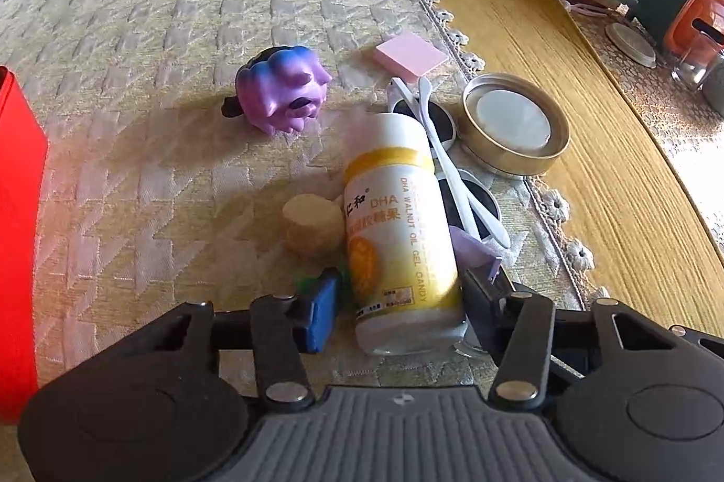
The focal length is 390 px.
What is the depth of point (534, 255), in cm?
21.4
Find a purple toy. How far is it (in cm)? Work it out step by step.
Position in the image: (282, 87)
Edges: (261, 130), (298, 45)
Apparent span = √((298 − 261)² + (130 − 45)²) = 93 px
Physical span ≈ 4.9 cm
Distance = focal length × physical span / apparent span = 390 × 4.9 / 93 = 20.5 cm
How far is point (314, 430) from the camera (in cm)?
5.1
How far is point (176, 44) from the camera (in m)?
0.247
